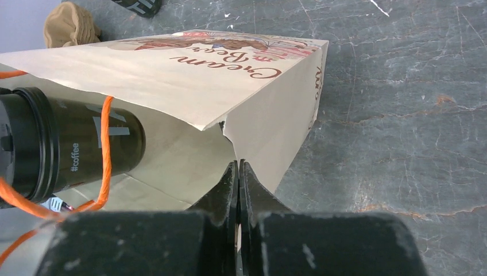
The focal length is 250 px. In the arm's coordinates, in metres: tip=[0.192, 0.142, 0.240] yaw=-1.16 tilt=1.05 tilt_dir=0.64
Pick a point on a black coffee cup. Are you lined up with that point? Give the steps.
Black coffee cup: pixel (51, 162)
Where the gripper would land if lowered straight down: (264, 167)
Offset right in the image: about -0.127 m
Offset up in the image: about 0.003 m
Image right, in the arm's axes = (cos(yaw), sin(yaw)) = (cos(-1.16), sin(-1.16)) = (0.399, -0.917)
Image up, in the arm's axes = (-sin(yaw), cos(yaw)) = (0.917, 0.399)
Move = offset right * image right + offset up * image up = -0.127 * (0.399, -0.917) + 0.003 * (0.917, 0.399) = (-0.048, 0.118) m
Target = tip + move = (0.192, 0.142) + (-0.048, 0.118) = (0.144, 0.260) m
Length of the move = sqrt((-0.048)^2 + 0.118^2) = 0.127 m
Lined up (within 0.02 m)? 0.127 >= 0.02, so no
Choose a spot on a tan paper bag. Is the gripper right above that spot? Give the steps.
Tan paper bag: pixel (195, 79)
Where the gripper would land if lowered straight down: (264, 167)
Offset right in the image: about -0.027 m
Offset up in the image: about 0.056 m
Image right, in the arm's axes = (cos(yaw), sin(yaw)) = (cos(-1.16), sin(-1.16)) = (0.399, -0.917)
Image up, in the arm's axes = (-sin(yaw), cos(yaw)) = (0.917, 0.399)
Move = offset right * image right + offset up * image up = -0.027 * (0.399, -0.917) + 0.056 * (0.917, 0.399) = (0.041, 0.047) m
Target = tip + move = (0.192, 0.142) + (0.041, 0.047) = (0.233, 0.189) m
Length of the move = sqrt(0.041^2 + 0.047^2) = 0.062 m
Lined up (within 0.02 m)? 0.062 >= 0.02, so no
